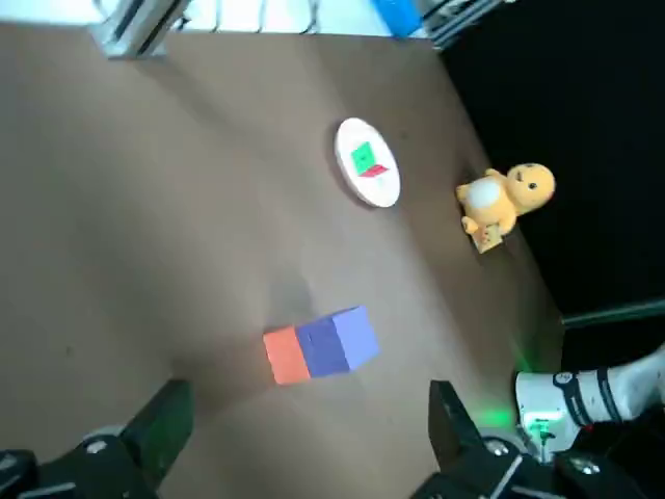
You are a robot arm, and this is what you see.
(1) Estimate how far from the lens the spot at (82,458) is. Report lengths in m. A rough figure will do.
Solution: 0.09 m
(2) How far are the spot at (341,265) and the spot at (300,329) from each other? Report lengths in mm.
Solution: 215 mm
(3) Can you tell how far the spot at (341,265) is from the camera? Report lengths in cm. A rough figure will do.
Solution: 65 cm
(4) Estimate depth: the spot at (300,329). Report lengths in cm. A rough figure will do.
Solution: 45 cm
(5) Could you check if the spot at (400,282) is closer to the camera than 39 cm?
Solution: No
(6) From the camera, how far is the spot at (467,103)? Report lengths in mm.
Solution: 1428 mm
